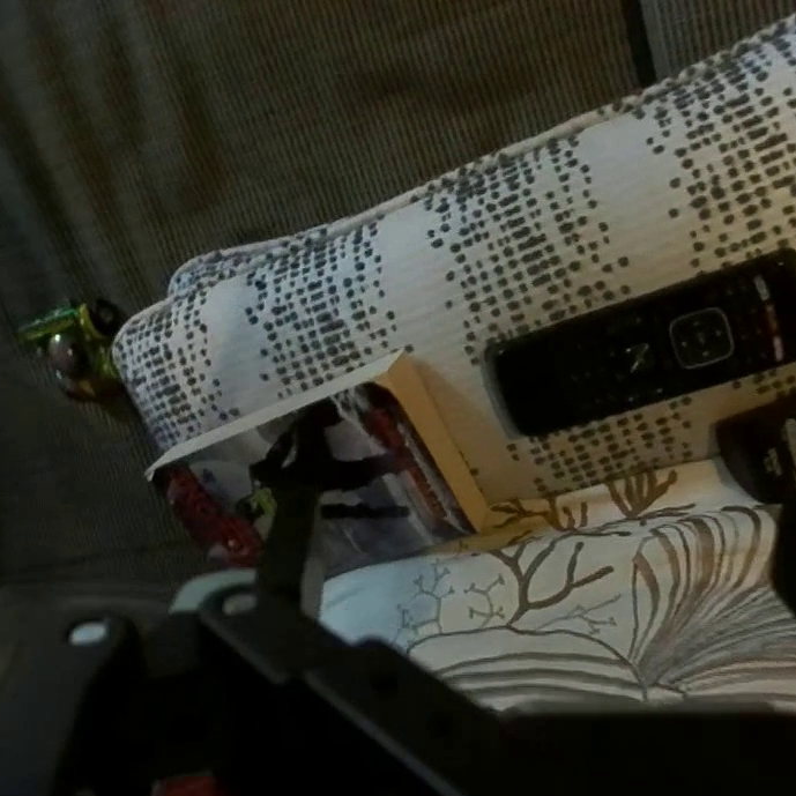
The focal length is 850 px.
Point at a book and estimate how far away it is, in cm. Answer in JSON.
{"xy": [355, 440], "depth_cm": 45.3}
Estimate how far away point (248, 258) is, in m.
0.527
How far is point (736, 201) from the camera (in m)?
0.404
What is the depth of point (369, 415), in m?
0.443
